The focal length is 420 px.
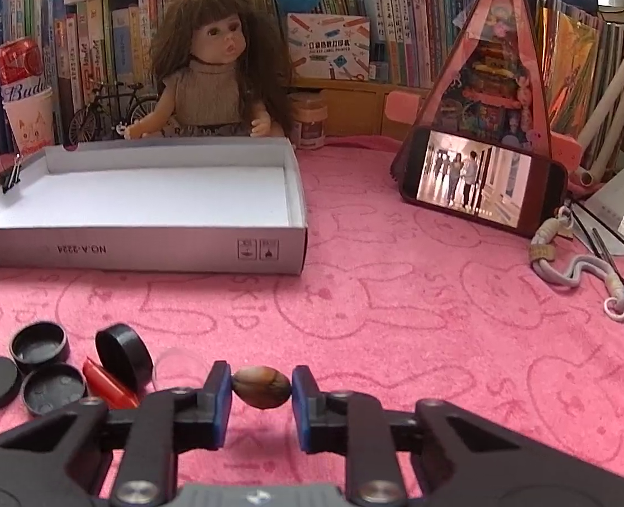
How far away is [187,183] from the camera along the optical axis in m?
0.41

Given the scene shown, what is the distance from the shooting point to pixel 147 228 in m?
0.25

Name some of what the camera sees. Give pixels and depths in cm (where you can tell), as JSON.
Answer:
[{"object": "brown nut", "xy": [263, 385], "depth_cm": 13.0}, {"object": "doll", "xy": [210, 74], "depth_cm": 46.9}, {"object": "clear little dome", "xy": [176, 364]}, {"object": "propped phone", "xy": [481, 180], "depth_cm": 38.3}]

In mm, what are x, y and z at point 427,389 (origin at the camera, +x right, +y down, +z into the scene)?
(60, 68, 198)

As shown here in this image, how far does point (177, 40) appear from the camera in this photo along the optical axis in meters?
0.42

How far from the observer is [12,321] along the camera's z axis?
0.20m

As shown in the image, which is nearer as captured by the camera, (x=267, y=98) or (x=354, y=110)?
(x=267, y=98)

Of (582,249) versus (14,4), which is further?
(14,4)

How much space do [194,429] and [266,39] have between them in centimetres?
49.6

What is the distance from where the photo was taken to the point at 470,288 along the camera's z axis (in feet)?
0.93

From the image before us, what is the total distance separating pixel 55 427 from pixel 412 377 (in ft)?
0.57

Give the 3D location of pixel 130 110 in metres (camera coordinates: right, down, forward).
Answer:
(-0.265, -0.218, 0.555)

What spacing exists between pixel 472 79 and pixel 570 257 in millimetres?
201

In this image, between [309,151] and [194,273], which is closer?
[194,273]

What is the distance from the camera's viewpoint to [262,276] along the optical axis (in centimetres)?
27.7

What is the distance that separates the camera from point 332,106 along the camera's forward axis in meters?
0.57

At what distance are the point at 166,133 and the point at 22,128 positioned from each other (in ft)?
0.72

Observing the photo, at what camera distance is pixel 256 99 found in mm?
489
